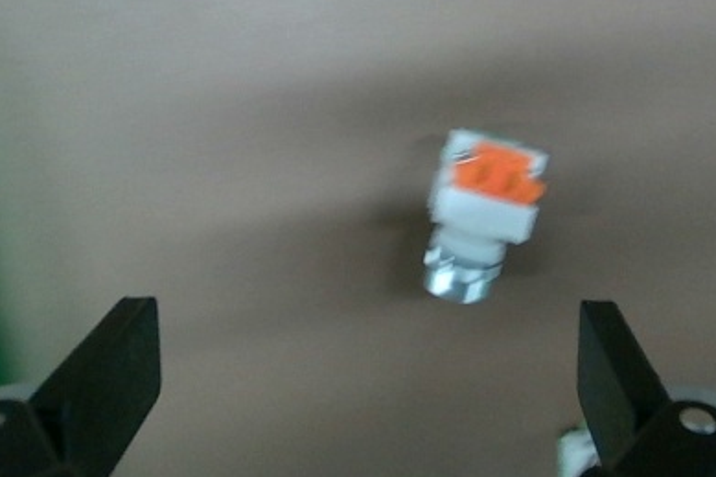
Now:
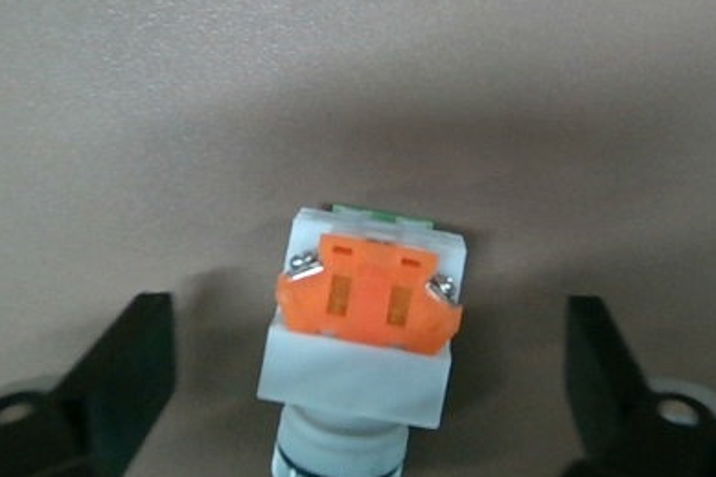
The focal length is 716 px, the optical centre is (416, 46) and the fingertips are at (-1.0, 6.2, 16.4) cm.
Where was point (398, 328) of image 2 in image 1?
[510, 192]
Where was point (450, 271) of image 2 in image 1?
[537, 166]
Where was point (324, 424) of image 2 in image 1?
[470, 236]
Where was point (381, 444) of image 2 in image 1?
[494, 250]
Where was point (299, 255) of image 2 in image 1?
[460, 151]
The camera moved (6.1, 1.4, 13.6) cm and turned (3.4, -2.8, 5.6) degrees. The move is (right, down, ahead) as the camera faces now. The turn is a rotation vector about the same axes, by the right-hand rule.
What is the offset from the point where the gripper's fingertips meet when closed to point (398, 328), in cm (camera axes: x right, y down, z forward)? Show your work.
Match in image 1: (510, 192)
Lens distortion: small
Without the rotation = (510, 192) rotated by (-3.4, 2.8, -5.6) degrees = (564, 226)
Disparity in x = 564 - 398 = 166 px
Pixels from centre = 564 - 416 = 148 px
Depth = (focal length * move right - pixels from centre * move ahead) / disparity = (716 * 6.1 - 148 * 13.6) / 166 = (4367.6 - 2012.8) / 166 = 2354.8 / 166 = 14.2 cm
Right of the camera = (x - centre x) * depth / focal length = (398 - 416) * 14.2 / 716 = -0.4 cm
Down from the camera = (y - centre y) * depth / focal length = (328 - 46) * 14.2 / 716 = 5.6 cm
From the fingertips = (right, down, depth) - fingertips = (-0.4, 5.6, 14.2) - (-1.0, 6.2, 16.4) = (0.6, -0.6, -2.2) cm
Between the fingers? yes
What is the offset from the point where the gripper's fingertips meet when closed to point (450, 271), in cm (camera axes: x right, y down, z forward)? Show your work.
Match in image 1: (537, 166)
Lens distortion: small
Without the rotation = (537, 166) rotated by (-3.4, 2.8, -5.6) degrees = (588, 197)
Disparity in x = 588 - 450 = 138 px
Pixels from centre = 588 - 416 = 172 px
Depth = (focal length * move right - pixels from centre * move ahead) / disparity = (716 * 6.1 - 172 * 13.6) / 138 = (4367.6 - 2339.2) / 138 = 2028.4 / 138 = 14.7 cm
Right of the camera = (x - centre x) * depth / focal length = (450 - 416) * 14.7 / 716 = 0.7 cm
Down from the camera = (y - centre y) * depth / focal length = (271 - 46) * 14.7 / 716 = 4.6 cm
From the fingertips = (right, down, depth) - fingertips = (0.7, 4.6, 14.7) - (-1.0, 6.2, 16.4) = (1.7, -1.6, -1.7) cm
Between the fingers? maybe
